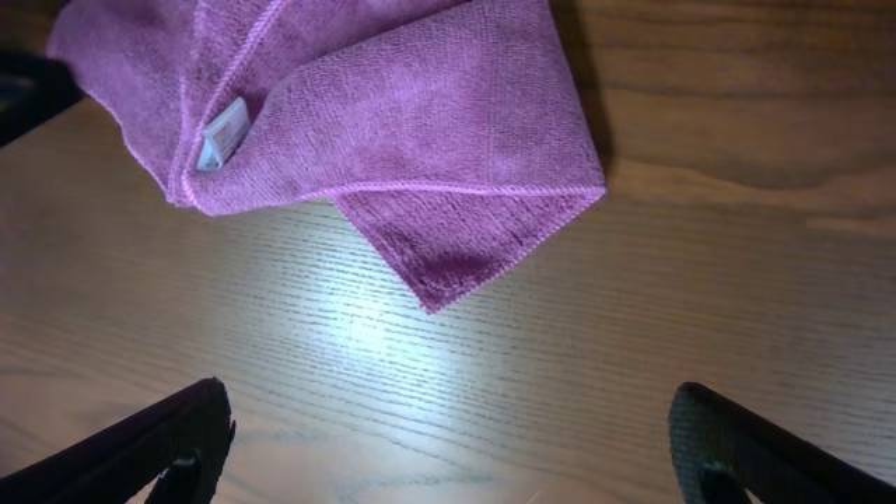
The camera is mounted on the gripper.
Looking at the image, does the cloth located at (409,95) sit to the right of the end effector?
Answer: No
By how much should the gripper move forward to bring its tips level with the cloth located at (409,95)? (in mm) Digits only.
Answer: 115
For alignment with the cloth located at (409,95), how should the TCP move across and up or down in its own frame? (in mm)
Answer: 14 left / 52 up
